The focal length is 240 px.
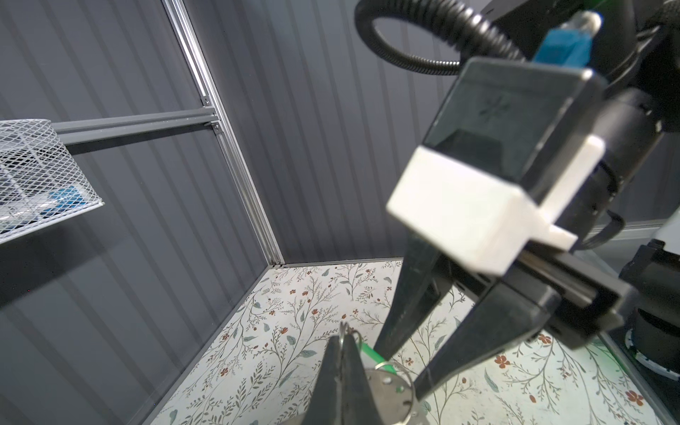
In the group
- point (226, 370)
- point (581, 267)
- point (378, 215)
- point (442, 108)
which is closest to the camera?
point (442, 108)

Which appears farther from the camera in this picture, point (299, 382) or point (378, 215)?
point (378, 215)

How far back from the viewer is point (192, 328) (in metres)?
0.544

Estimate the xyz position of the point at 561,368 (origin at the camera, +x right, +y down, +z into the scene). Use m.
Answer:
(0.301, 0.199, 0.325)

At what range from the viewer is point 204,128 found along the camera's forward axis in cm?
63.4

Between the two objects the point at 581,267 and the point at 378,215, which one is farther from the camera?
the point at 378,215

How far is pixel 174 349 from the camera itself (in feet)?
1.653

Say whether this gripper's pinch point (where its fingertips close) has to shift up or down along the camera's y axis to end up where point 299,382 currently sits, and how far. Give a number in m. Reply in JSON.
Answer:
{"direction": "down", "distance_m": 0.219}

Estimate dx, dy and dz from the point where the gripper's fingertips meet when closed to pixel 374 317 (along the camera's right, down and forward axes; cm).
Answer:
(7.0, 14.8, 39.0)

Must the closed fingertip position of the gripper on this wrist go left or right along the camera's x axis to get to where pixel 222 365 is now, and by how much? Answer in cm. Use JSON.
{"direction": "left", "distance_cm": 23.5}

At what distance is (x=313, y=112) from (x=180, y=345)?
22.94 inches

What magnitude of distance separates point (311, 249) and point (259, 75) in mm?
484

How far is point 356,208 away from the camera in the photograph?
2.212 feet

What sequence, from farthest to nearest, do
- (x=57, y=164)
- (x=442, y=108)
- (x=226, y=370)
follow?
(x=226, y=370) > (x=57, y=164) > (x=442, y=108)

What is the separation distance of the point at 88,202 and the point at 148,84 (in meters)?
0.329

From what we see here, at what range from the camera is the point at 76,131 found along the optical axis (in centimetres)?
38.1

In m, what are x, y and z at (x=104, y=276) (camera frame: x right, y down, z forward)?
(-0.406, 0.103, 0.410)

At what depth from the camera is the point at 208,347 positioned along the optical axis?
54.1 centimetres

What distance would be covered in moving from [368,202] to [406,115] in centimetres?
22.6

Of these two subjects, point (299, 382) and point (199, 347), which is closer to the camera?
point (299, 382)

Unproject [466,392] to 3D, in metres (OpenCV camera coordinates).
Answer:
(0.175, 0.232, 0.330)

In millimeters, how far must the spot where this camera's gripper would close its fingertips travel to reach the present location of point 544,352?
415

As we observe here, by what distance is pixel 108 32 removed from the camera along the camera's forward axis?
0.448 metres

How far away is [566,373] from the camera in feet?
1.046

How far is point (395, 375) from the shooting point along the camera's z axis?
0.122 metres

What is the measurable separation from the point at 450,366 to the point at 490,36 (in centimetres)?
12.4

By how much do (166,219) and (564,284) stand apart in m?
0.630
